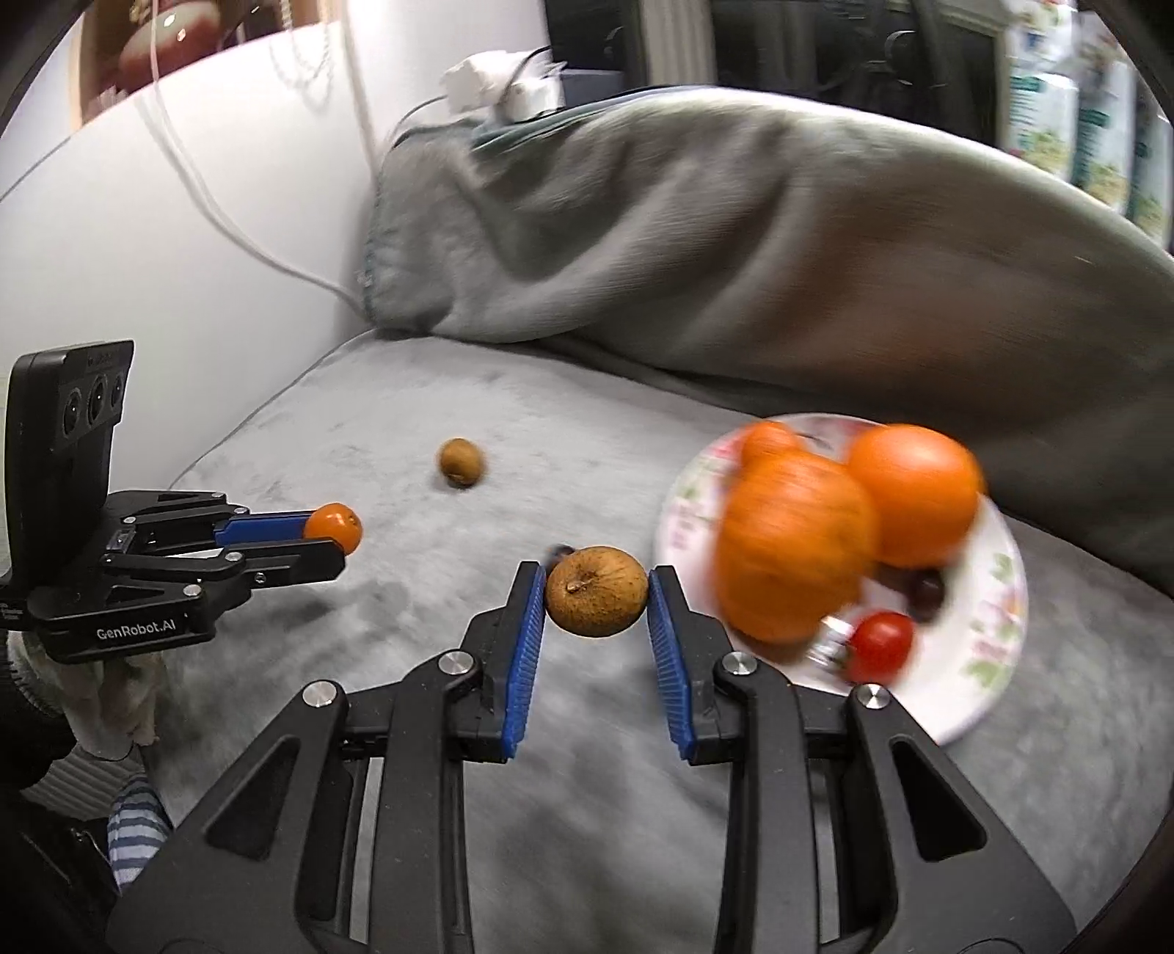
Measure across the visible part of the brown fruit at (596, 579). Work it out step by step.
Actual size ≈ 2.4 cm
Endpoints: (596, 546), (596, 636)
Size in pixels = 636 - 546 = 90 px
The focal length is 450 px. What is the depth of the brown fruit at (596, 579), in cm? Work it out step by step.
Depth = focal length × actual size / size in pixels = 450 × 2.4 / 90 = 12.0 cm
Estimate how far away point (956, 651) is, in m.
0.133
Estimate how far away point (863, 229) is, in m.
0.167
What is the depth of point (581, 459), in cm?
26.9
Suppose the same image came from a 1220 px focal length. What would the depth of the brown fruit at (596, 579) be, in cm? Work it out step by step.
Depth = focal length × actual size / size in pixels = 1220 × 2.4 / 90 = 32.5 cm
